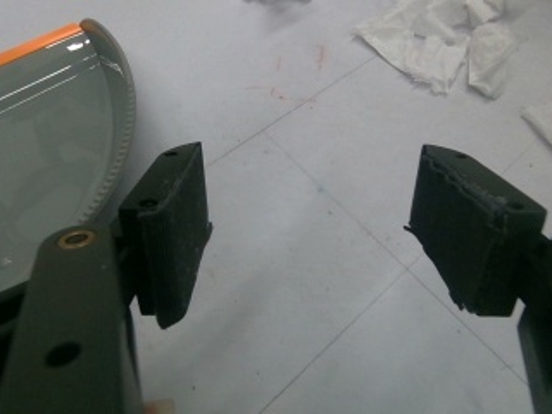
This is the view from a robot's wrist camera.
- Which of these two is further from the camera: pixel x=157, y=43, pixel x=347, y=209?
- Pixel x=157, y=43 lies farther out.
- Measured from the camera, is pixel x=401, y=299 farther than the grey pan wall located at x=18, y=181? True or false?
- false
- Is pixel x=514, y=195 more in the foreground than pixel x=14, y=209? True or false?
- true
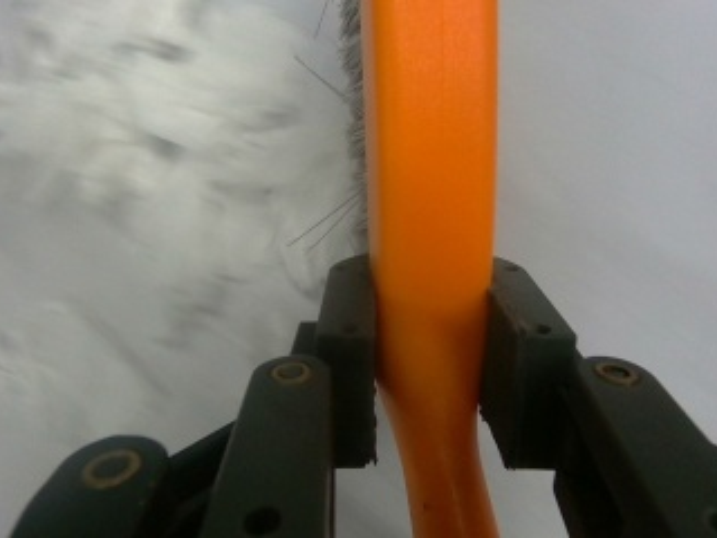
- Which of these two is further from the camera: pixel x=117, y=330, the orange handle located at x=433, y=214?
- Pixel x=117, y=330 lies farther out.
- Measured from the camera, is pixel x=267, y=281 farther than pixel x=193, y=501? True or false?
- true
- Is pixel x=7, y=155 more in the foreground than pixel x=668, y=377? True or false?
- false
